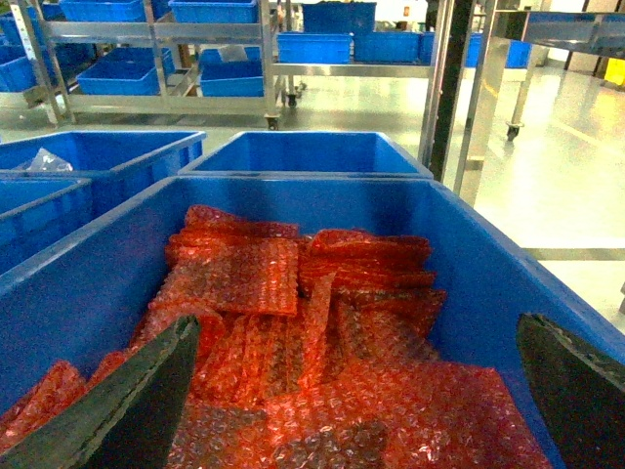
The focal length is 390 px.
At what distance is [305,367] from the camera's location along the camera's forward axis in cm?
29.1

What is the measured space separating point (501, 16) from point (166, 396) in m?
0.789

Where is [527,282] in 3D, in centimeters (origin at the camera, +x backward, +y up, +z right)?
(-25.5, -2.5, 13.6)

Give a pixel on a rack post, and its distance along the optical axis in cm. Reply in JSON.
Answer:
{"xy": [444, 88], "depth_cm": 72.3}

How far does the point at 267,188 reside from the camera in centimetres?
50.7

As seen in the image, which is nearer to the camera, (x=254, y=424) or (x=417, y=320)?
(x=254, y=424)

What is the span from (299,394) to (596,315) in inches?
7.12

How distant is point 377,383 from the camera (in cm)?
25.5

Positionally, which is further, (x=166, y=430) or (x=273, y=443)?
(x=273, y=443)

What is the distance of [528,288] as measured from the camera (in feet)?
0.836

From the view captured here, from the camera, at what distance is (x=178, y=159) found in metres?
0.791

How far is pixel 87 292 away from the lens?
0.301 meters

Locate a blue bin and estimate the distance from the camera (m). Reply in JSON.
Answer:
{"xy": [488, 264], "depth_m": 0.316}

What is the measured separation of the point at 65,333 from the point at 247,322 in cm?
13.3

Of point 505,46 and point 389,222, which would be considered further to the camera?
point 505,46

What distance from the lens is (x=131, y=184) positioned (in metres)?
0.589

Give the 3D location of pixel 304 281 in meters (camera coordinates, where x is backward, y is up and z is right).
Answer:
(-0.400, -0.039, -0.015)

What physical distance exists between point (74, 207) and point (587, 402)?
523mm

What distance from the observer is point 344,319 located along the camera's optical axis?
0.374 meters
